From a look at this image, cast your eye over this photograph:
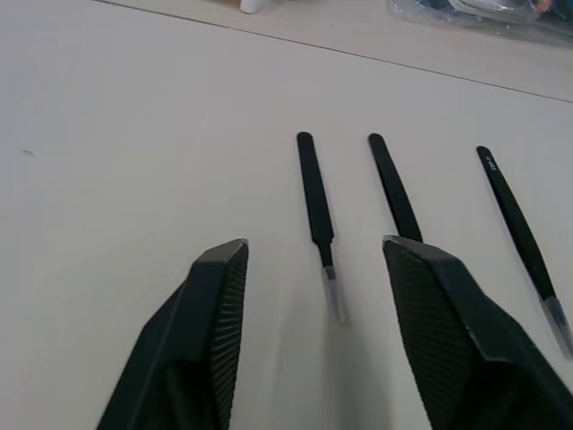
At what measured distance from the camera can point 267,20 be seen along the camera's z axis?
0.973ft

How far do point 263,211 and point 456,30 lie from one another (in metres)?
0.29

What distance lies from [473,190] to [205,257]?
0.15m

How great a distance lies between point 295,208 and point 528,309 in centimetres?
10.3

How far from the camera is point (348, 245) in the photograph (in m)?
0.15

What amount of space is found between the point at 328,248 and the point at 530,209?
0.11 meters

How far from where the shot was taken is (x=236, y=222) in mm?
148

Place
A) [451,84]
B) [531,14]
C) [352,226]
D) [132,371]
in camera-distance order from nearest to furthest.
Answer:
[132,371]
[352,226]
[451,84]
[531,14]

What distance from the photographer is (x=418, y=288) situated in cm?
7.6

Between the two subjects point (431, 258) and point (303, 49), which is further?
point (303, 49)

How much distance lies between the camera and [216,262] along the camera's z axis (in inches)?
2.93

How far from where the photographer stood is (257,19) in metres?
0.29

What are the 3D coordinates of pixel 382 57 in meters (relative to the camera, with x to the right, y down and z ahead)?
(0.076, -0.120, 0.272)

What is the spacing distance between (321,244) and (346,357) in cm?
4.6

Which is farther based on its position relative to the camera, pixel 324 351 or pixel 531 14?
pixel 531 14

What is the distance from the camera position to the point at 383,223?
15.8cm

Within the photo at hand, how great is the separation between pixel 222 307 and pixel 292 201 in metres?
0.10

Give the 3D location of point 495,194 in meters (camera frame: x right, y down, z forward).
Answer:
(0.109, -0.009, 0.181)

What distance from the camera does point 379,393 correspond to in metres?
0.11

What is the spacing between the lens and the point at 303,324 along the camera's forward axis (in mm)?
122

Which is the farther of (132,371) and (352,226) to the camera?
(352,226)

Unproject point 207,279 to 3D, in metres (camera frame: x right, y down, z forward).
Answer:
(-0.015, 0.013, 0.070)

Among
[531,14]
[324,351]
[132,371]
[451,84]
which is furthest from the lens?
[531,14]
